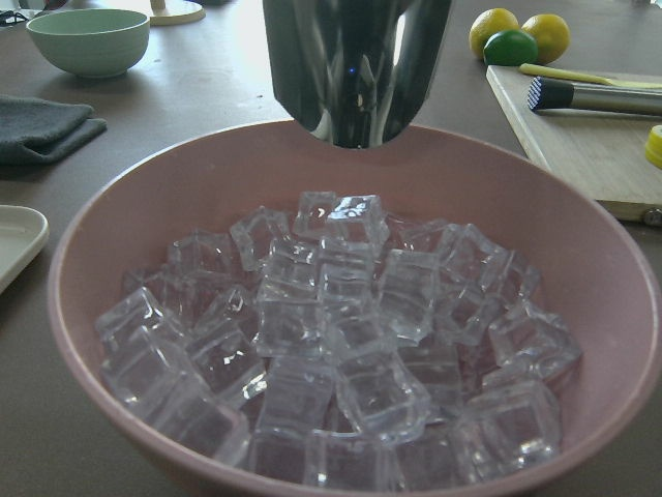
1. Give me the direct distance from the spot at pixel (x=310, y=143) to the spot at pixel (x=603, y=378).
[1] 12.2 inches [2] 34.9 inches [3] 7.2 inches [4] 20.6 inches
3
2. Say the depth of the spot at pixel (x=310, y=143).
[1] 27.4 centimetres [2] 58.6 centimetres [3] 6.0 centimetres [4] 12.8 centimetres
1
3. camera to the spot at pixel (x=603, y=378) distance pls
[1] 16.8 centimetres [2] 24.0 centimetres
1
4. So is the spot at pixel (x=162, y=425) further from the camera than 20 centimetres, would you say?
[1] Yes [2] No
2
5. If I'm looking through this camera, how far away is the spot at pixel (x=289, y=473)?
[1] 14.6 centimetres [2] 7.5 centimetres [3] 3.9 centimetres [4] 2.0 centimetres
1
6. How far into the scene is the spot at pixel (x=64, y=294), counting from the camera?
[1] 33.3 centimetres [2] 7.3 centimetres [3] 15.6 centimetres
3
